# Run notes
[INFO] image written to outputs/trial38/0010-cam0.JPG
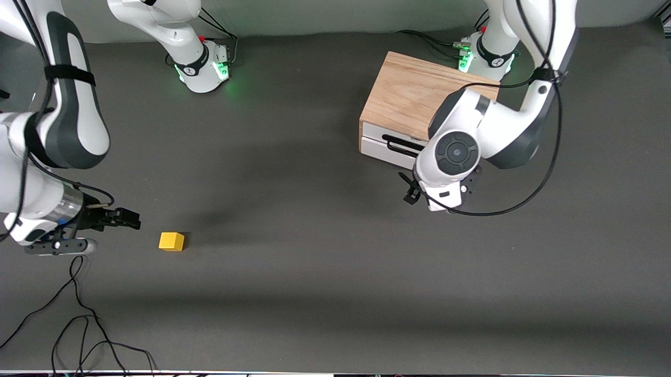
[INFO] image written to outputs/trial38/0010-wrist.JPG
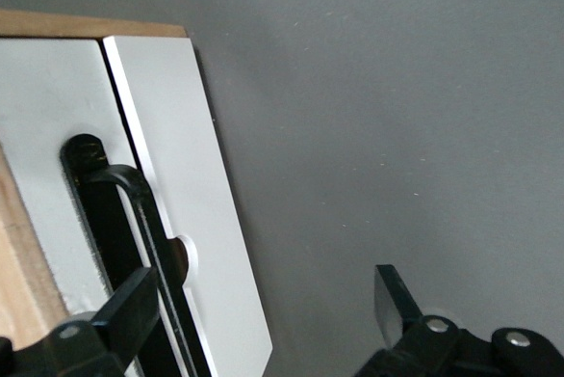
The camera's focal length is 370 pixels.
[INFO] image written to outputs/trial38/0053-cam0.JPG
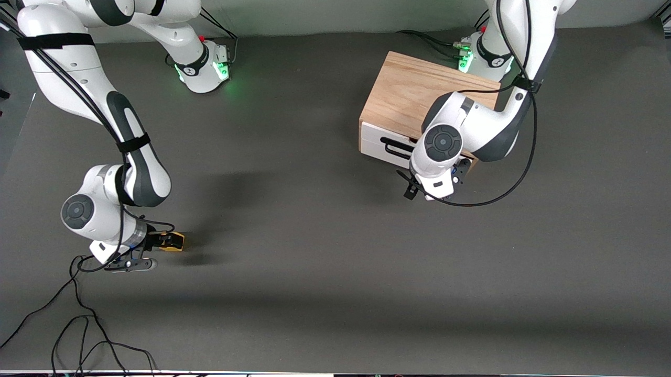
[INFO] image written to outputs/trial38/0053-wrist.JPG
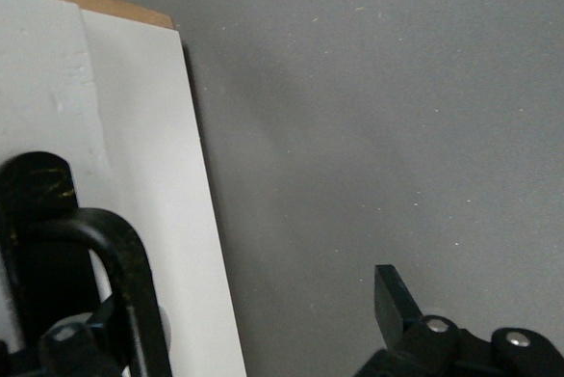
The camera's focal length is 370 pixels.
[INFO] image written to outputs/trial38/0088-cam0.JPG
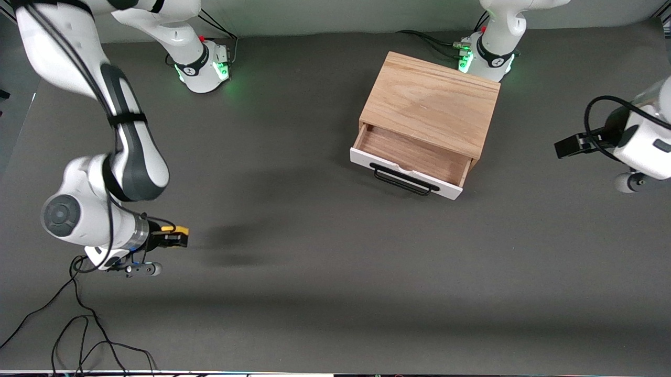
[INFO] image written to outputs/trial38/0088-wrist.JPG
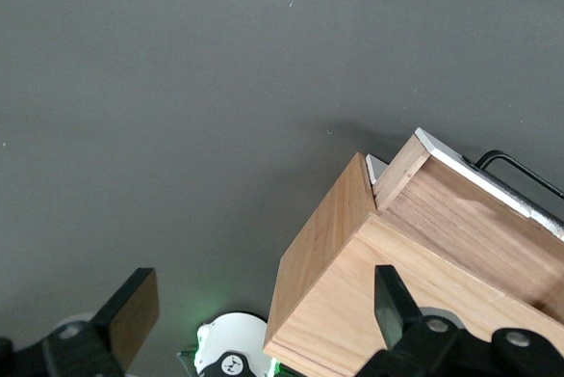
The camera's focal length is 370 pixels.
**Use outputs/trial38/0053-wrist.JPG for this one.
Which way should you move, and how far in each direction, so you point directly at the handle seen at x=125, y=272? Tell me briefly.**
Needs 0.045 metres left and 0.025 metres up to point at the handle seen at x=125, y=272.

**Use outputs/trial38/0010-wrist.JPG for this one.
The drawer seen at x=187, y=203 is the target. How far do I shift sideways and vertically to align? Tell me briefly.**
The offset is 0.067 metres left and 0.012 metres up.

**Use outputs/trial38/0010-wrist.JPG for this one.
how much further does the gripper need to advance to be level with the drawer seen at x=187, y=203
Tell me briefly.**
0.114 metres.

